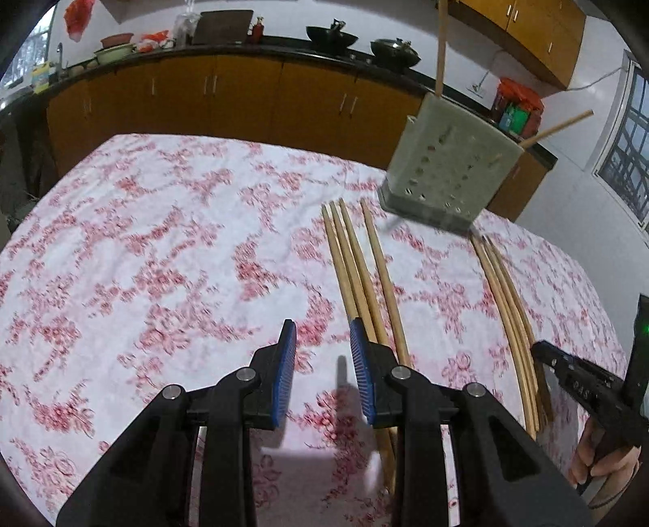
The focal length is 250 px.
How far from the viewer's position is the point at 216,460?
0.140ft

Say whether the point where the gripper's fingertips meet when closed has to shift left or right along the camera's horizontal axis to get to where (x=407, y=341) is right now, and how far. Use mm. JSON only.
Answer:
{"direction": "right", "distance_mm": 62}

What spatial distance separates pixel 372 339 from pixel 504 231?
0.375m

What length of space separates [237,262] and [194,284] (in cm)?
3.7

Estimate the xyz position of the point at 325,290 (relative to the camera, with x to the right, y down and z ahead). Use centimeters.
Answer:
(0.2, 2.0, 18.6)

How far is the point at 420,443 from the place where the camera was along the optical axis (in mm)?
48

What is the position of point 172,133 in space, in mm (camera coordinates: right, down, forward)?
(-940, -813, 1201)

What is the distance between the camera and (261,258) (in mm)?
191

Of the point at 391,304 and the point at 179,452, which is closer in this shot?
the point at 179,452

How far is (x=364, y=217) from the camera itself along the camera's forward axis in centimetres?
26.2

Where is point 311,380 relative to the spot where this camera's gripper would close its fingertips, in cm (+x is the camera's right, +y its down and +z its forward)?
(-0.7, 3.5, 0.8)

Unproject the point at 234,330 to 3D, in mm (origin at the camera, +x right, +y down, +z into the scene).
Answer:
(-56, 42, 147)

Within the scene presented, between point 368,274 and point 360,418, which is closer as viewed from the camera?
point 360,418

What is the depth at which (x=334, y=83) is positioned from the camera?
104.3 centimetres

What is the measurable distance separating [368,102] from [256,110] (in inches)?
23.75

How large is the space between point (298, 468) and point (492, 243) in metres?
0.368

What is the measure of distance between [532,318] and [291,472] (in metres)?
0.311

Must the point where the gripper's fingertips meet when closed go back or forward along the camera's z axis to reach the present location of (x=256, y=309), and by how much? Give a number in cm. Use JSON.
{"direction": "forward", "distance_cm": 3.0}

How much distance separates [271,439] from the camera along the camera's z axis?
0.357ft

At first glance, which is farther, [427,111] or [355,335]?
[427,111]

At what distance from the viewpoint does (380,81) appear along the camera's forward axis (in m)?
1.020

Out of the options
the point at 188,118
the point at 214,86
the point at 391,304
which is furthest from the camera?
the point at 188,118

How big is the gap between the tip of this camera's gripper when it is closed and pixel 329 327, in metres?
0.037

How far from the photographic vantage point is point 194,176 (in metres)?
0.242

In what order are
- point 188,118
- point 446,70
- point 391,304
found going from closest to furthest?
point 391,304
point 188,118
point 446,70

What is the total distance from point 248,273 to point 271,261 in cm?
2.1

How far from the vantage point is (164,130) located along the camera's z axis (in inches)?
46.24
